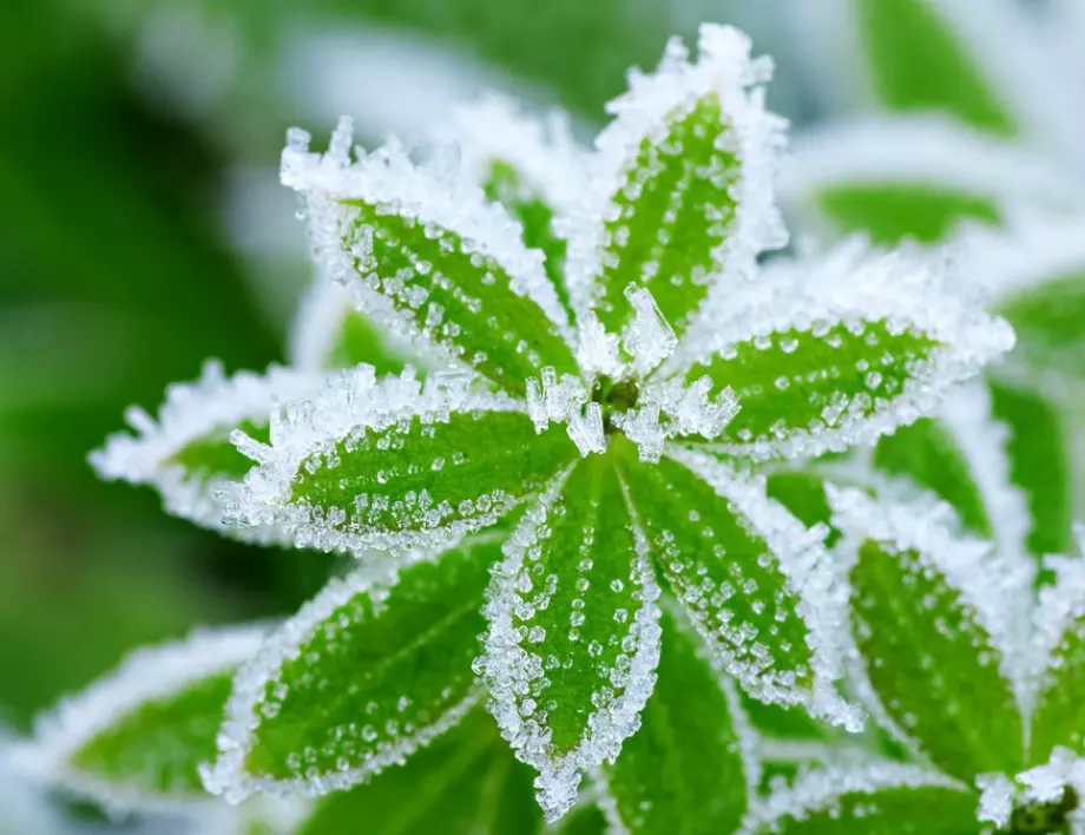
[request] Ignore everything else; how wide is the green leaf at [573, 632]? Roughly is fine.
[reply] 12 mm
[request] Longest visible extent of the green leaf at [573, 632]? Roughly is fine.
[reply] 26 mm
[request] From this vantage point, how far off is the green leaf at [573, 632]? Roughly is fine.
[reply] 152 mm
